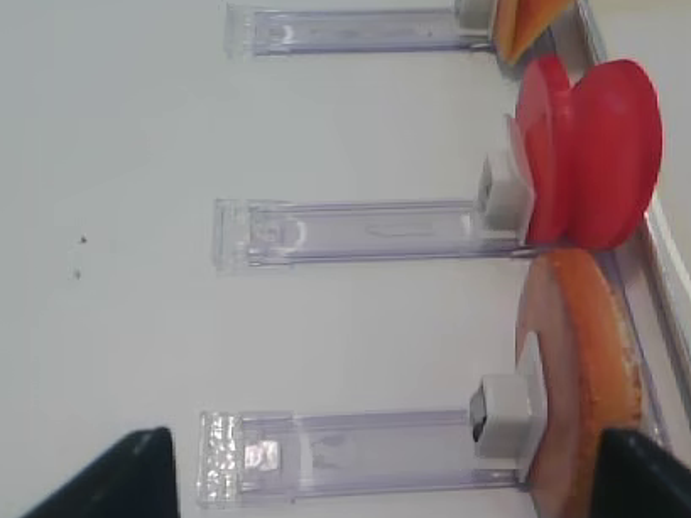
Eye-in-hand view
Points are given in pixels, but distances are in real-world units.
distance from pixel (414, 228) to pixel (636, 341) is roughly 11 cm
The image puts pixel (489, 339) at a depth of 36 cm.
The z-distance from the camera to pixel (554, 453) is 27 cm.
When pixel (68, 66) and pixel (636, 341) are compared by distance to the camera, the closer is pixel (636, 341).
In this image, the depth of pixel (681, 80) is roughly 46 cm.
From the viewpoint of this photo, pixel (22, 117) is 45 cm away.
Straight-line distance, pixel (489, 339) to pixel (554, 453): 10 cm.
